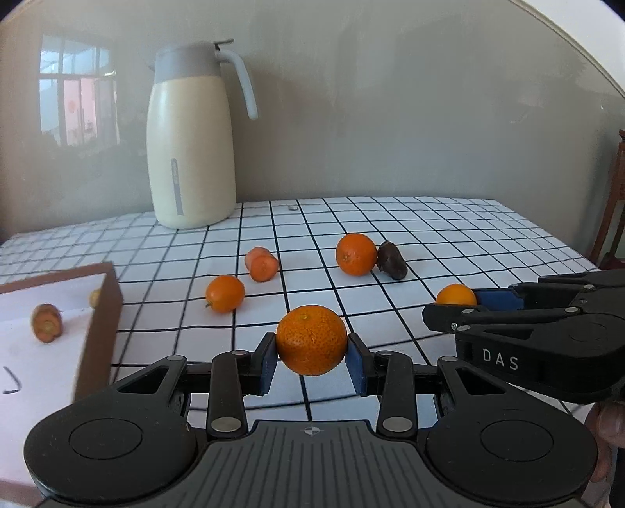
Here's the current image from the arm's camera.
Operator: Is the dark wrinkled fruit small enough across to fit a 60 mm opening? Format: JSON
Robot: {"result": true}
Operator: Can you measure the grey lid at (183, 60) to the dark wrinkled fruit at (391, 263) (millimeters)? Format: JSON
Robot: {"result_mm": 373}
